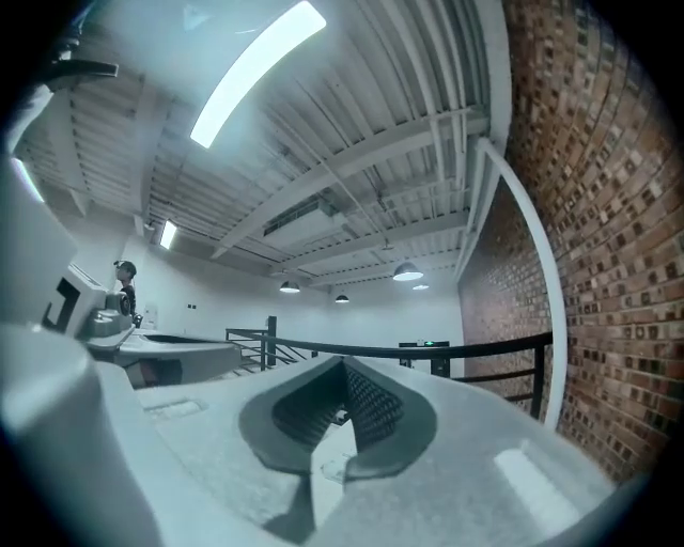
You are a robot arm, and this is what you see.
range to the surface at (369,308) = 6.86 m
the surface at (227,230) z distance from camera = 2.99 m
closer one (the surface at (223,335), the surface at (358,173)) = the surface at (358,173)
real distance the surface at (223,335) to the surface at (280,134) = 4.69 m
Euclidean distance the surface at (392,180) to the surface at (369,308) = 5.59 m
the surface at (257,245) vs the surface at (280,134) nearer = the surface at (280,134)
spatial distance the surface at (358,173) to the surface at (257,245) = 3.07 m
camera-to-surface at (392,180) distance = 2.04 m
